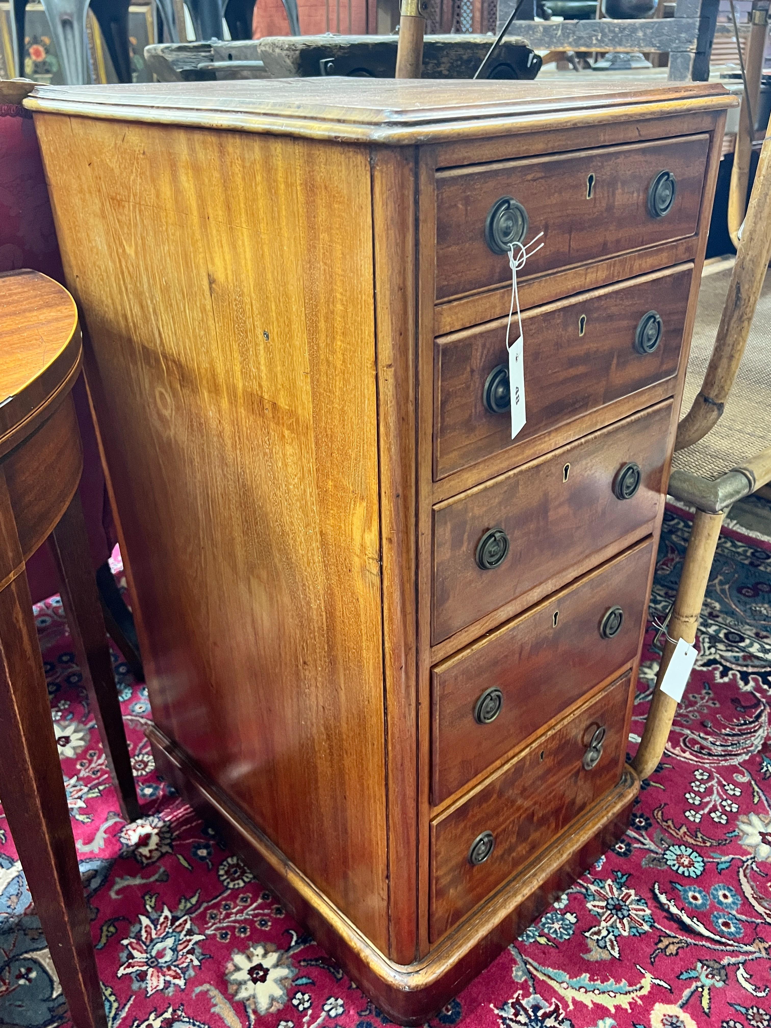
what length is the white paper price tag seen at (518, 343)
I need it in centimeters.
16.0
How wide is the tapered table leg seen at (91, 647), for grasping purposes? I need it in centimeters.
3.5
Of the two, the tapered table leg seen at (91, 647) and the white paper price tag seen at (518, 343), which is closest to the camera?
white paper price tag
